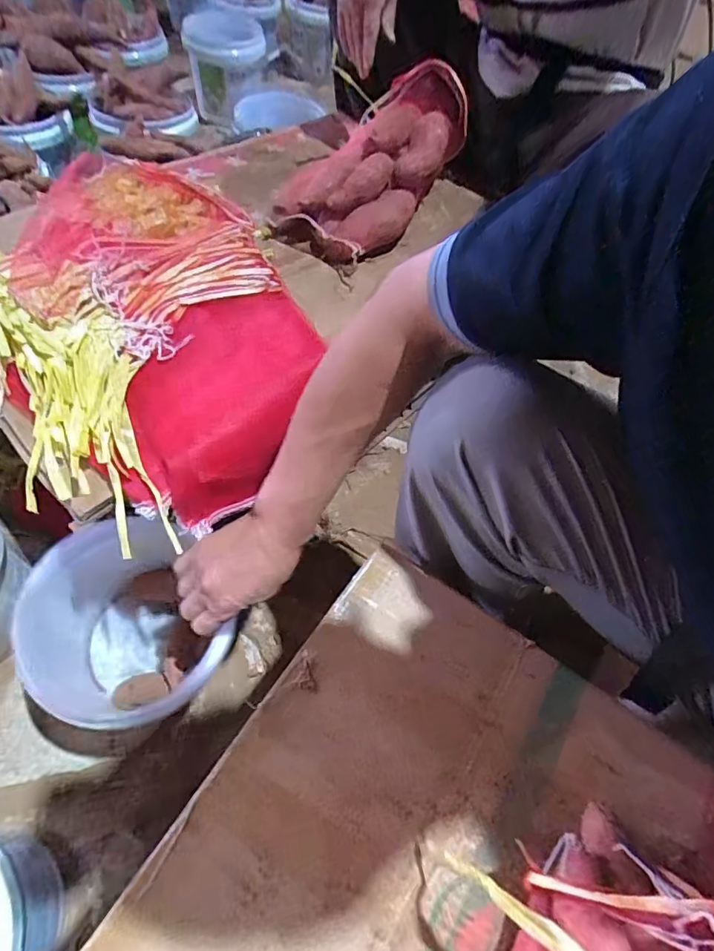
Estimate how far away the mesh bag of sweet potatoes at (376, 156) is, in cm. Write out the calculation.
Edge pixels: (281, 241), (458, 76)
True span ~ 34.3 cm
Span in pixels = sqrt((458 - 281)**2 + (241 - 76)**2) = 242 px
Focal length ~ 500 px
Distance from the camera = focal length * true span / span in pixels = 500 * 34.3 / 242 = 70.9 cm
